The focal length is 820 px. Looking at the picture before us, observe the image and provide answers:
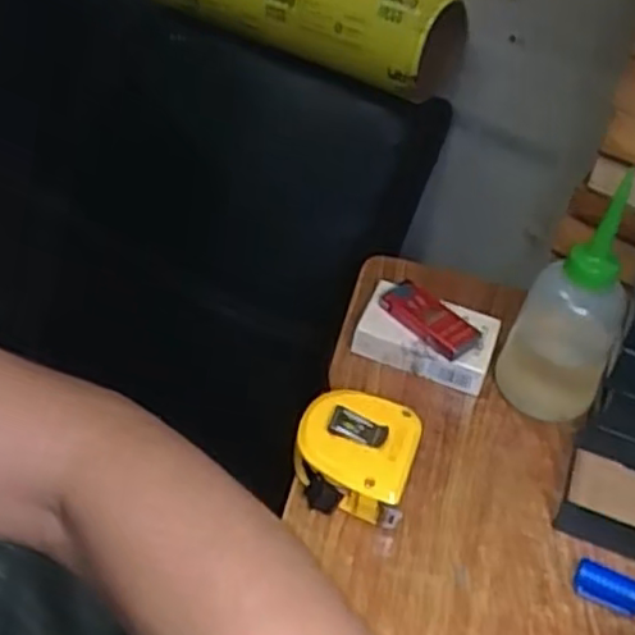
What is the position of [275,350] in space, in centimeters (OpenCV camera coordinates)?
(-4.3, 3.3, 84.7)

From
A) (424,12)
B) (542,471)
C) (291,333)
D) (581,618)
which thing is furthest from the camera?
(291,333)

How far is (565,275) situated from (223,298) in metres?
0.424

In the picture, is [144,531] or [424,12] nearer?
[144,531]

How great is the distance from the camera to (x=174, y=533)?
31.4 cm

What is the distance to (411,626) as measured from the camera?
1.373 ft

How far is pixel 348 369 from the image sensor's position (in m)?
0.553

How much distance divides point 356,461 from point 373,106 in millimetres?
400

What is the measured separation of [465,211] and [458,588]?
478 mm

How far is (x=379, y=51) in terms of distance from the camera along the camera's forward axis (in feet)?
2.287

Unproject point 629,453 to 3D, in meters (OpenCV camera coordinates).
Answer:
(0.189, 0.083, 0.496)

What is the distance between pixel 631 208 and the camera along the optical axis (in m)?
0.507

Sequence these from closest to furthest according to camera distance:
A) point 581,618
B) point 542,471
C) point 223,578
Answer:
point 223,578 < point 581,618 < point 542,471

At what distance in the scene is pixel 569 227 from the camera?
0.546 meters

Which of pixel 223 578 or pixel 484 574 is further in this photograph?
pixel 484 574

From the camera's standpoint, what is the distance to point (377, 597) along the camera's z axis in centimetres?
43.3

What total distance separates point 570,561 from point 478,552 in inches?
2.00

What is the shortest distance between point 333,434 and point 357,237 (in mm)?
426

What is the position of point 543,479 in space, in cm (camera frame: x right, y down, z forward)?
(13.7, 9.8, 49.5)

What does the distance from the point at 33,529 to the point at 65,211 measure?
0.609 m

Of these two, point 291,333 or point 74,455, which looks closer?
point 74,455

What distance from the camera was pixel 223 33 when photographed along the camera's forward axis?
79.8 cm

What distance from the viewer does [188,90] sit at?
88.0 cm
